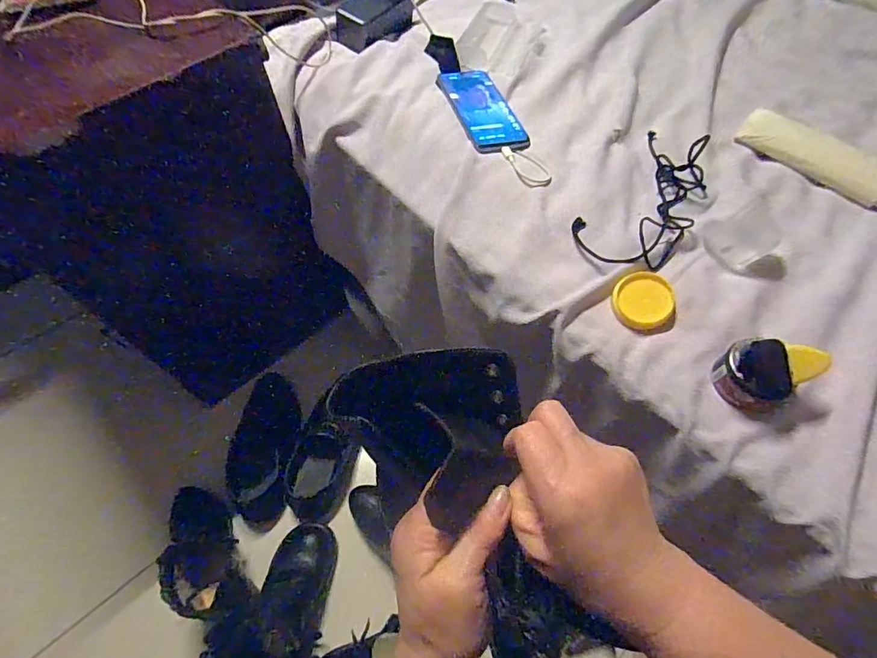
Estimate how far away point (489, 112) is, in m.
0.58
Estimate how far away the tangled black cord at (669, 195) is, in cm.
48.8
